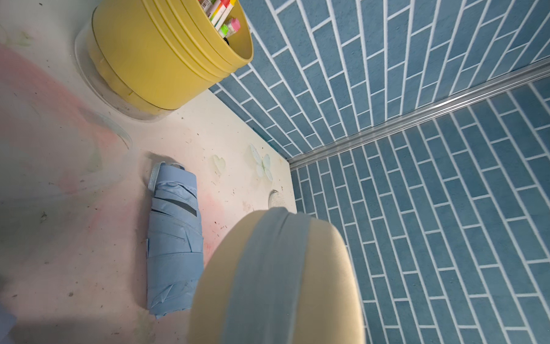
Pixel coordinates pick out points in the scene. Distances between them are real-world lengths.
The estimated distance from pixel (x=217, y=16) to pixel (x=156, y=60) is 76 mm.
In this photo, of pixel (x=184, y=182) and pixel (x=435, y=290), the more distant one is pixel (x=435, y=290).
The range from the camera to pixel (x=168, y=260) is 200 mm.
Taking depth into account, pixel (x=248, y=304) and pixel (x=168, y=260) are 172 mm apart.
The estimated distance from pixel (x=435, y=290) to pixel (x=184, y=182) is 665 mm.
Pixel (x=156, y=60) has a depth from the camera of 194 mm.
